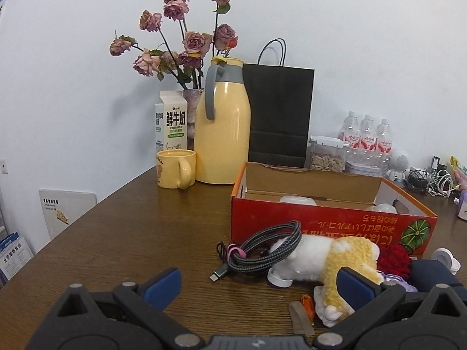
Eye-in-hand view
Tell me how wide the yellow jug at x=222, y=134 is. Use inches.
About 5.2in across.
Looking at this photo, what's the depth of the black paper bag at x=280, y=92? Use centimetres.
Depth: 63.2cm.
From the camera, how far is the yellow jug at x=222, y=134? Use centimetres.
The depth is 53.9cm.
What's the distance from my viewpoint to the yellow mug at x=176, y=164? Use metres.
0.507m from the camera.
